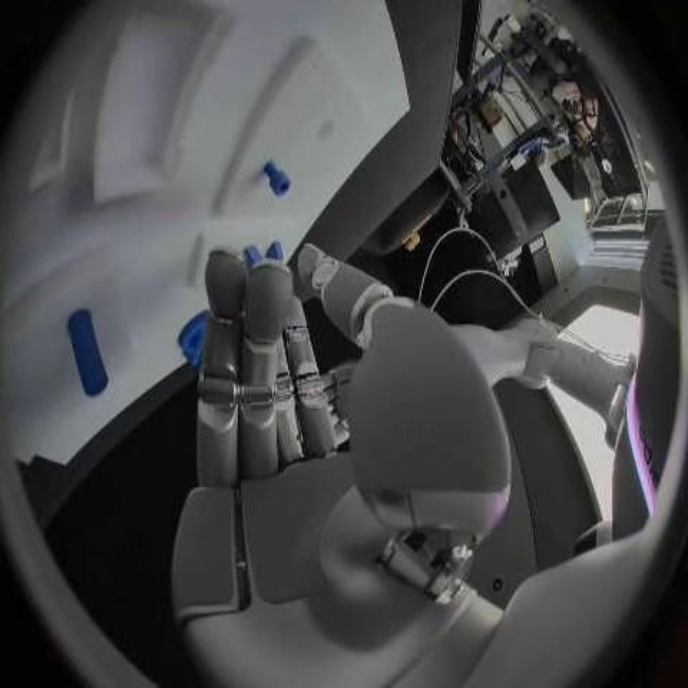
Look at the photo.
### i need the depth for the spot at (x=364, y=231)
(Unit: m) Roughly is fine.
around 0.53 m

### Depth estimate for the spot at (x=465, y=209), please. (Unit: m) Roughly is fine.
around 0.84 m

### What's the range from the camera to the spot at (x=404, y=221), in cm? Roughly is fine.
around 115 cm

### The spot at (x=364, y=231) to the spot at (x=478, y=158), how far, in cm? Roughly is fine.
around 163 cm

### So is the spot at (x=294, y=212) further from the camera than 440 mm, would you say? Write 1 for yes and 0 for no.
0

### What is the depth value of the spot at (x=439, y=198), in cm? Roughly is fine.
around 102 cm

